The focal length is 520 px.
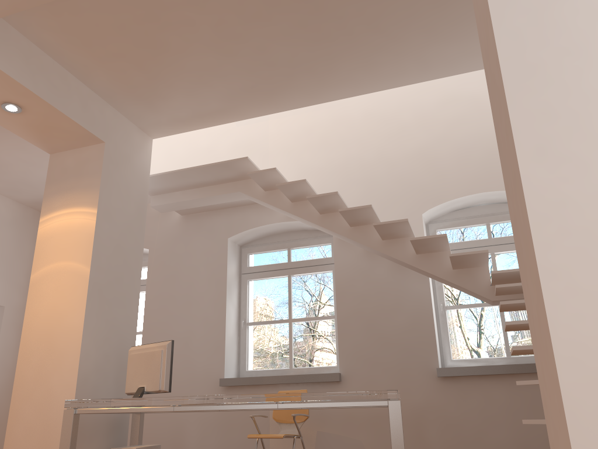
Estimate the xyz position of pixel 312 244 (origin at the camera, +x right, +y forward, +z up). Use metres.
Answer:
(0.16, 6.20, -0.24)

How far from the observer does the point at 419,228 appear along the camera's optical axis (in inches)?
216

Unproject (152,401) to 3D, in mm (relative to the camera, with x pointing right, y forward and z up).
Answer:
(-965, 3416, -1165)

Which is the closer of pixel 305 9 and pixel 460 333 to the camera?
pixel 305 9

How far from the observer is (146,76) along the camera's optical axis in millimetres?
4482

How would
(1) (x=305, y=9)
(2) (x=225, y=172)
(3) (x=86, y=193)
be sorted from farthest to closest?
(2) (x=225, y=172) > (3) (x=86, y=193) > (1) (x=305, y=9)

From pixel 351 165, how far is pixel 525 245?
15.0 feet

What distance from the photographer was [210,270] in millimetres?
6159

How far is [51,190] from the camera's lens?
15.6 feet

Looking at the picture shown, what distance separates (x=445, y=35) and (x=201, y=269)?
3.75m

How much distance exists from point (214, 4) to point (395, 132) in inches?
112

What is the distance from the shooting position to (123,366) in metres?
4.56

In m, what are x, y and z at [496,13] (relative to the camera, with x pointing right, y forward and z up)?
(0.59, 1.54, 0.63)

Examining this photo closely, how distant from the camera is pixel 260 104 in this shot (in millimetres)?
4928

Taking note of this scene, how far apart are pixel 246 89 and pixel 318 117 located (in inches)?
71.5

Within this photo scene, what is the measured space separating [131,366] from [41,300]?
1048 mm

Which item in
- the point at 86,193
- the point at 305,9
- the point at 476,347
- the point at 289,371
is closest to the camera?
the point at 305,9

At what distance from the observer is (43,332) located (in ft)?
14.0

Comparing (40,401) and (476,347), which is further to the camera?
(476,347)

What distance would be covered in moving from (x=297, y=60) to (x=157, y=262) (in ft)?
10.9

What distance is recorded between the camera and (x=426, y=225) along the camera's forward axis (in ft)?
19.1

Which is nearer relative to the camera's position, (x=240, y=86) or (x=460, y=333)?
(x=240, y=86)

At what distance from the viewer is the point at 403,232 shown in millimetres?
4681
